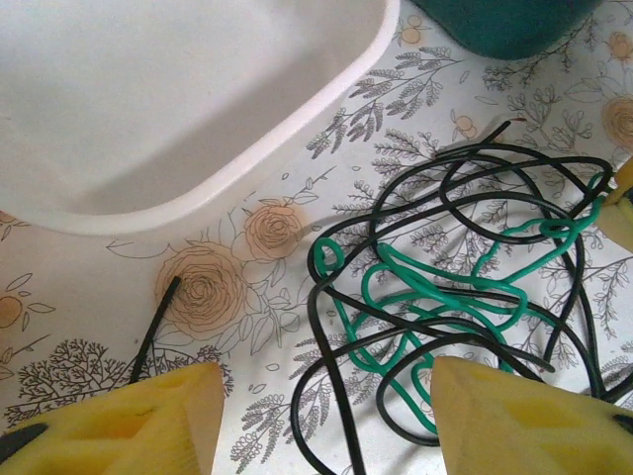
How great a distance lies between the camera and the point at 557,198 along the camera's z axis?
207 millimetres

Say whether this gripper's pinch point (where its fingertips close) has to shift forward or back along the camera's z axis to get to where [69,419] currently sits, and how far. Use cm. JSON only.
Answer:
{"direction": "back", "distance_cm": 2.7}

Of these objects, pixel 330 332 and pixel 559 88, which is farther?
pixel 559 88

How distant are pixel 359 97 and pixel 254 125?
0.059 metres

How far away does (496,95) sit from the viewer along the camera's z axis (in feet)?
0.713

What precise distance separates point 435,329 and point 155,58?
18.9 cm

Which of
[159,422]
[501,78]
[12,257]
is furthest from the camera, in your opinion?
[501,78]

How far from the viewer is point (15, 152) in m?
0.165

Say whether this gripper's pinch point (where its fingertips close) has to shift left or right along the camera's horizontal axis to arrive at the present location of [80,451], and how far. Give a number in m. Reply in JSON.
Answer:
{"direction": "left", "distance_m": 0.039}

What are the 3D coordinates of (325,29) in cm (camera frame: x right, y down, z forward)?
(0.3, -10.3, 19.0)

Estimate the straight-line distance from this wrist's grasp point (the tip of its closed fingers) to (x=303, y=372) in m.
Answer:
0.078

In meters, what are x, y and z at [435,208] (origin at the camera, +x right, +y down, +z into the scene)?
(0.058, -0.015, 0.192)

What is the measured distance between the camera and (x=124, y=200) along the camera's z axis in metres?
0.170

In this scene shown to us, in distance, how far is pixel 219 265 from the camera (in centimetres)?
17.3

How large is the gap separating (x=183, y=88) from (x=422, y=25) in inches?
5.53

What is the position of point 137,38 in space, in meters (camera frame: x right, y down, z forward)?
(-0.091, -0.100, 0.191)

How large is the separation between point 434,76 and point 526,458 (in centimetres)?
20.5

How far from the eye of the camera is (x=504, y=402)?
7.0 cm

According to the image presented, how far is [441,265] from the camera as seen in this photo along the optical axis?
18.8 cm

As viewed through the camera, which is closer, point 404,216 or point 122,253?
point 122,253

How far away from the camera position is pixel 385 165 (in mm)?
197

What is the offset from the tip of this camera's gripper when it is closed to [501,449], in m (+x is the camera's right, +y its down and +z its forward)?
(0.026, -0.002, -0.036)

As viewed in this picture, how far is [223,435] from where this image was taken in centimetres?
15.7

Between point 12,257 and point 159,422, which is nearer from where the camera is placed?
point 159,422

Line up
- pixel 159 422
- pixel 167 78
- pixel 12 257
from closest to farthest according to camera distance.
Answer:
pixel 159 422, pixel 12 257, pixel 167 78

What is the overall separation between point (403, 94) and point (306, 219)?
9.0 centimetres

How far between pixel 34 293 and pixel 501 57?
10.26 inches
